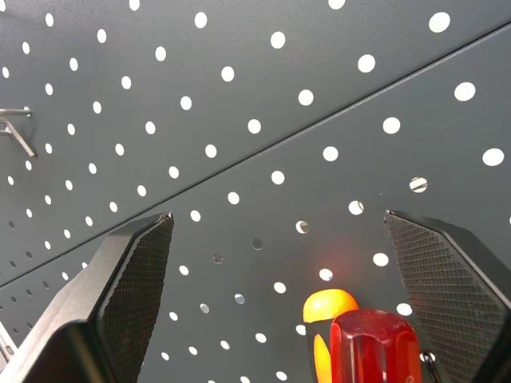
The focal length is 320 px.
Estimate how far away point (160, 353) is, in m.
0.19
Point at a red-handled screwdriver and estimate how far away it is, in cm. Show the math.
Location: (375, 348)
Edge pixels: (330, 345), (417, 345)
Span in the image = 417 - 330 = 87 px
Physical span ≈ 2.9 cm
Distance = focal length · physical span / span in the image = 320 · 2.9 / 87 = 10.7 cm
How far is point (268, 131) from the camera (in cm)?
13.3
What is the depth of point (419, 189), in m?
0.12
